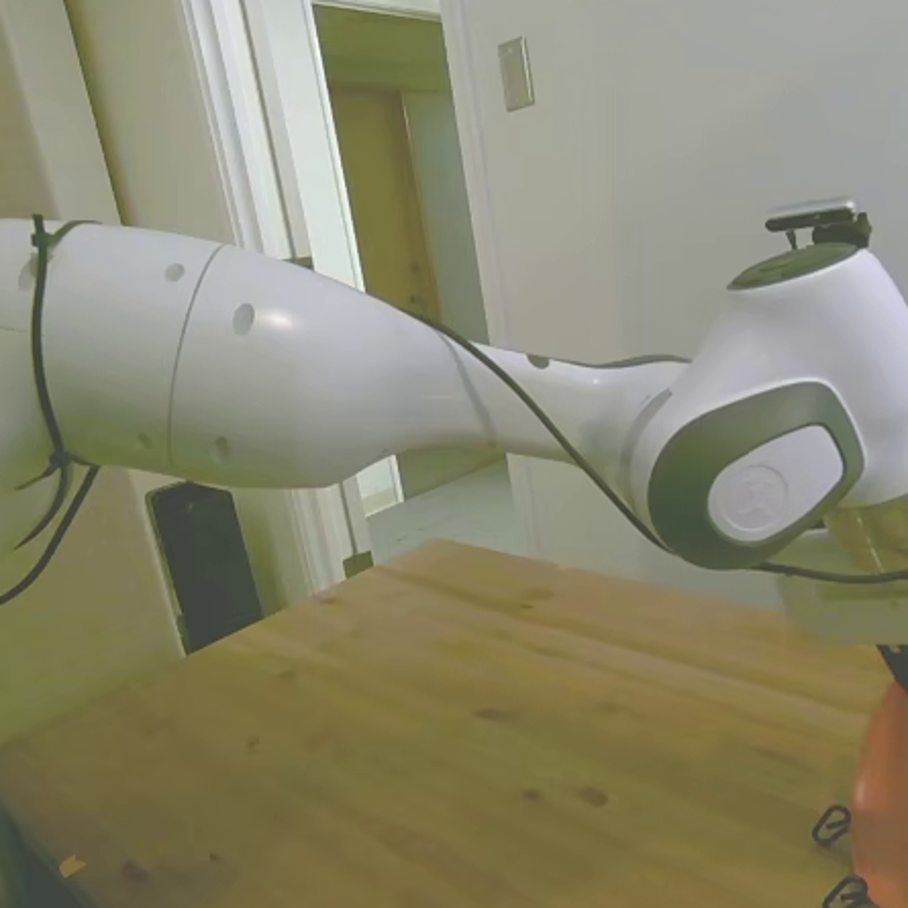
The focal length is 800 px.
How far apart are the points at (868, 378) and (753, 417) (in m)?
0.064
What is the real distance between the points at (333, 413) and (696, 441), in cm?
16.7
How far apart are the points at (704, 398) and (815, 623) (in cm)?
21.7
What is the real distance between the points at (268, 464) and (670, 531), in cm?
19.0
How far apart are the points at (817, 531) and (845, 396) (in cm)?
13.4
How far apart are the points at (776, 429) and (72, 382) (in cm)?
30.1
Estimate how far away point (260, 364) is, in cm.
32.7
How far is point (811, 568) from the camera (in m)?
0.502
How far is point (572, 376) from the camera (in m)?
0.489
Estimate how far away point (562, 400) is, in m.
0.485
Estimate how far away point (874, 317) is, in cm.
38.8
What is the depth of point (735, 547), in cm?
38.9
